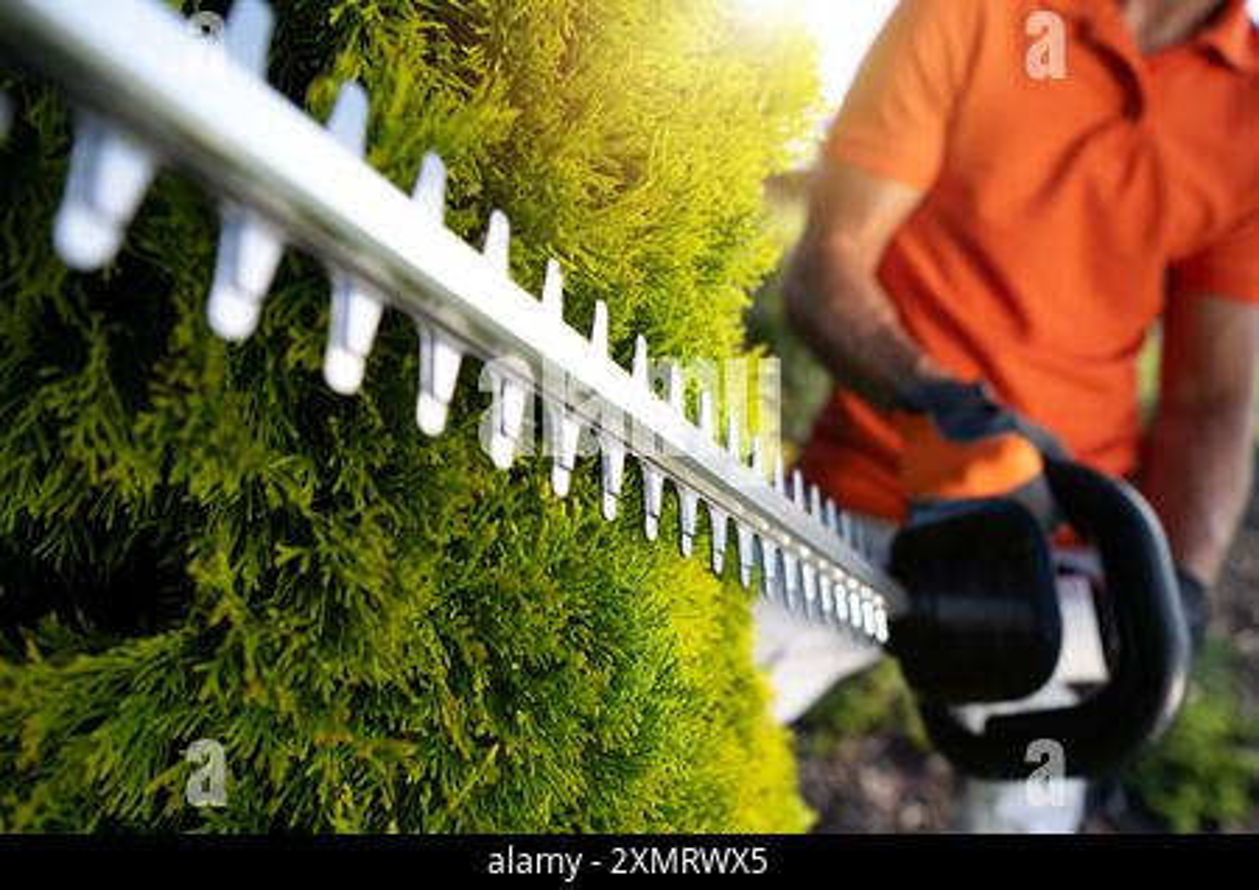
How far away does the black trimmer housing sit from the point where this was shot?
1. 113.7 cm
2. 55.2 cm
1. 113.7 cm
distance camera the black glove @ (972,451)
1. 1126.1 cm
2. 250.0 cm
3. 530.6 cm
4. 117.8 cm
4. 117.8 cm
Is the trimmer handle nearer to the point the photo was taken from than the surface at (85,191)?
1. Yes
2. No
2. No
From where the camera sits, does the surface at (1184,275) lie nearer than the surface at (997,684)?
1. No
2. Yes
1. No
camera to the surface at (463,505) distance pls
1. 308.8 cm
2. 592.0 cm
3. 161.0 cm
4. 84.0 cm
4. 84.0 cm
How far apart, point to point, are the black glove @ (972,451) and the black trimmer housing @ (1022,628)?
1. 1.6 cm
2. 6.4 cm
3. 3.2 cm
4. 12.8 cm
4. 12.8 cm
